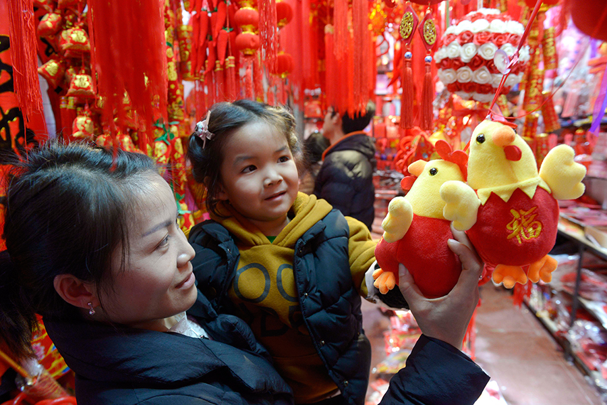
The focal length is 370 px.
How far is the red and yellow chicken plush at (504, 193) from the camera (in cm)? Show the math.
Edge pixels: (559, 145), (507, 287)
True size ≈ 20.1 cm
Size in the image = √((559 - 507)² + (287 - 145)²) = 151 px
Depth = focal length · true size / size in the image = 370 · 20.1 / 151 = 49.3 cm
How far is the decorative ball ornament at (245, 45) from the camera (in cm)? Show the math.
Edge pixels: (235, 43), (259, 43)
True size ≈ 7.3 cm
Size in the image = 259 - 235 = 24 px
Depth = focal length · true size / size in the image = 370 · 7.3 / 24 = 112.5 cm
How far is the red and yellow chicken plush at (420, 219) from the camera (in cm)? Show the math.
Edge pixels: (441, 140), (426, 297)
True size ≈ 22.8 cm
Size in the image = √((441 - 426)² + (297 - 140)²) = 158 px
Depth = focal length · true size / size in the image = 370 · 22.8 / 158 = 53.4 cm
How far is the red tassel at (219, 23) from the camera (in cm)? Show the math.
Edge pixels: (224, 2), (214, 40)
True size ≈ 12.8 cm
Size in the image = √((224 - 214)² + (40 - 2)²) = 39 px
Depth = focal length · true size / size in the image = 370 · 12.8 / 39 = 121.4 cm
